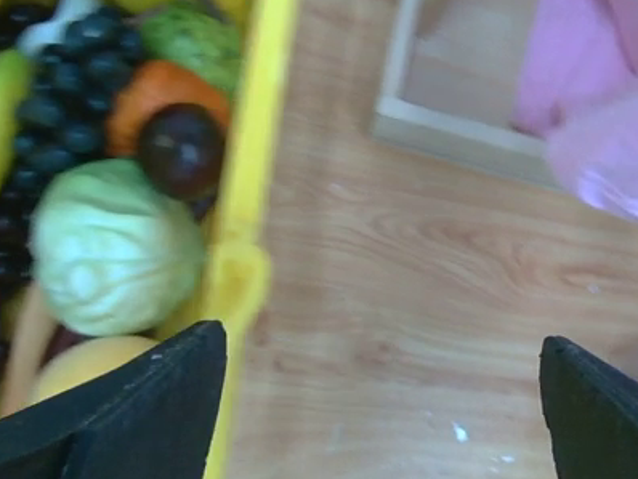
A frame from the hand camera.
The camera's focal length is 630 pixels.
Operator: Would the gripper still be short of the dark round fruit located at (178, 152) after advancing 0.085 m in the direction it points?
1: Yes 2: No
Robot: 1
Operator: How far forward of the tool tip is the green fruit located at (183, 36), along the tool axis?
1: 0.14 m 2: 0.27 m 3: 0.19 m
Robot: 2
Operator: what's the side-to-side gap from the fingers to the pale green cabbage
1: 0.14 m to the right 2: 0.14 m to the left
Robot: 2
Operator: How far ahead of your fingertips is the pale green cabbage, counting only the way the gripper faces?
1: 0.12 m 2: 0.25 m
Robot: 1
Operator: The gripper must shift which way to line up with the green fruit located at (183, 36), left or right?
1: right 2: left
Robot: 2
Operator: Tell me if the dark round fruit located at (178, 152) is further right than the fingers.
1: Yes 2: No
Robot: 2
